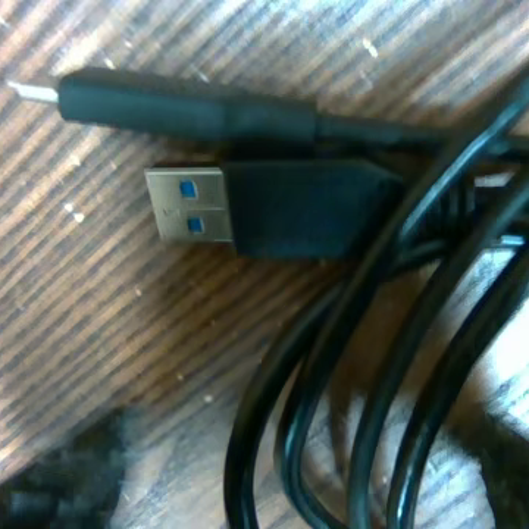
**Question:** So in this frame, is the gripper off to the right or the left of the slimmer black plug at pixel (118, 100)?
**Answer:** Right

**Question:** If the slimmer black plug at pixel (118, 100) marks the destination, how far should the blue-tongued USB plug at pixel (191, 206) travel left/right, up/down and forward/back as the camera sees it? In centimeters, please.
**Answer:** Left: 0.8cm, up: 1.3cm, back: 1.0cm

